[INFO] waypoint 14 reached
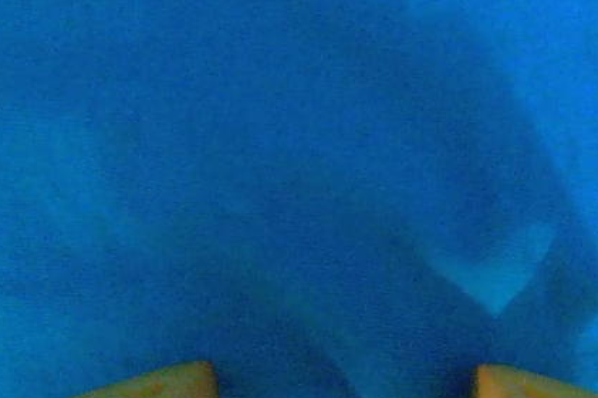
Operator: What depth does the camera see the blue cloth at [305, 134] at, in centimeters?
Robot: approx. 8.3 cm
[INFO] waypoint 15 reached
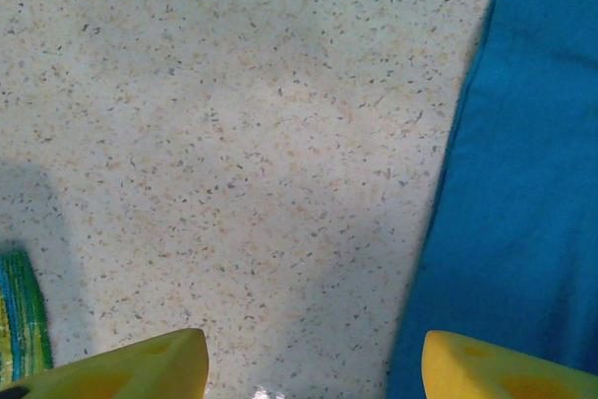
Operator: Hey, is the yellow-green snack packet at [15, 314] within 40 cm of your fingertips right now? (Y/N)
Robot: Y
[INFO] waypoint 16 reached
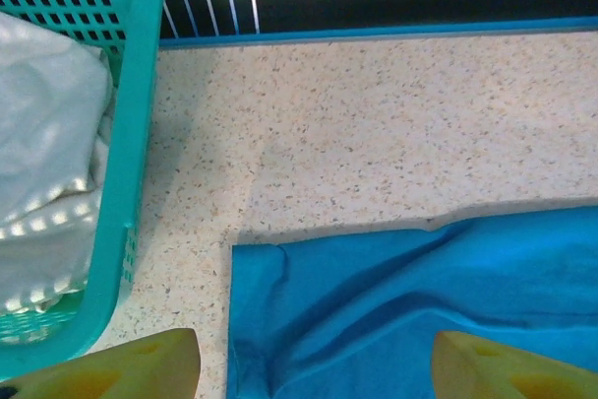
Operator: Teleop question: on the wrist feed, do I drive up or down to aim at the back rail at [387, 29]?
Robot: up
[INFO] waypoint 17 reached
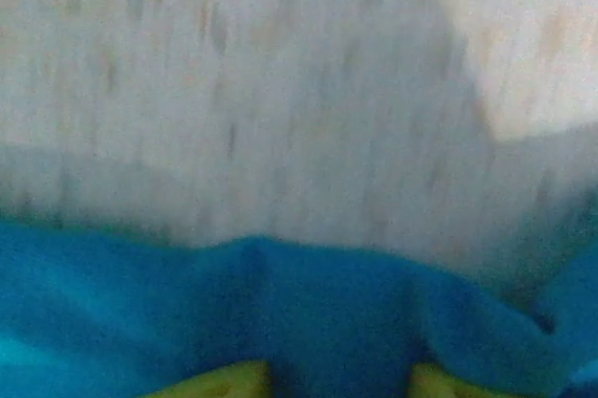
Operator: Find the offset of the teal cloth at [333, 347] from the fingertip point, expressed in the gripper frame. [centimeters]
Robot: 0.1 cm left, then 1.0 cm up, then 0.1 cm forward
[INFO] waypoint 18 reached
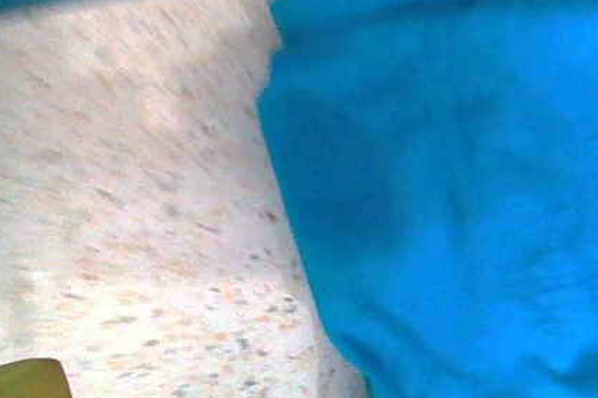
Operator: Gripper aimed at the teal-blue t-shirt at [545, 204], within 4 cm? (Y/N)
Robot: N
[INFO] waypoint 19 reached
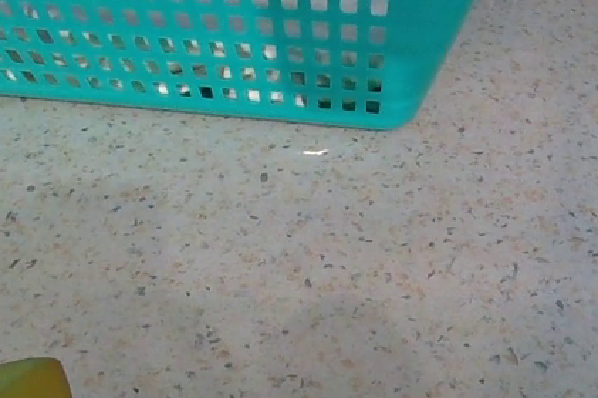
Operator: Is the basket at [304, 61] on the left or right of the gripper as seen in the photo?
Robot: left
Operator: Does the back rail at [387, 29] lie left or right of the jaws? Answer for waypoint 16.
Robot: right
